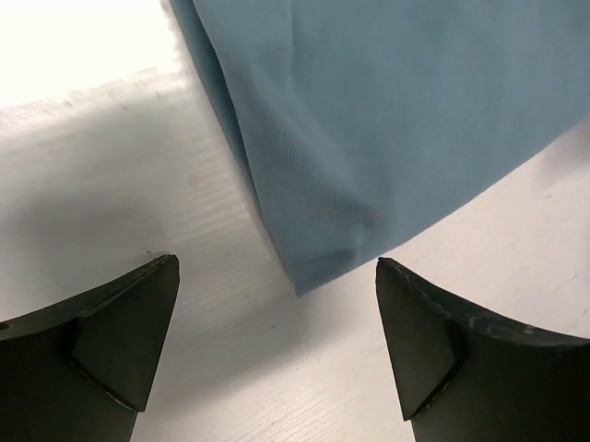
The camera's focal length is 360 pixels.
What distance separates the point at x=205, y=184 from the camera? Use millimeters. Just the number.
149
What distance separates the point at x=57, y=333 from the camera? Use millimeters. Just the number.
74
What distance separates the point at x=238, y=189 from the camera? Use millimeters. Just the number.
155
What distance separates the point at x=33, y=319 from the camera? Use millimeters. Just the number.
84
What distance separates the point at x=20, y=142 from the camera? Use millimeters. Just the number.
119
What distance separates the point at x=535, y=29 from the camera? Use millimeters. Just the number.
184
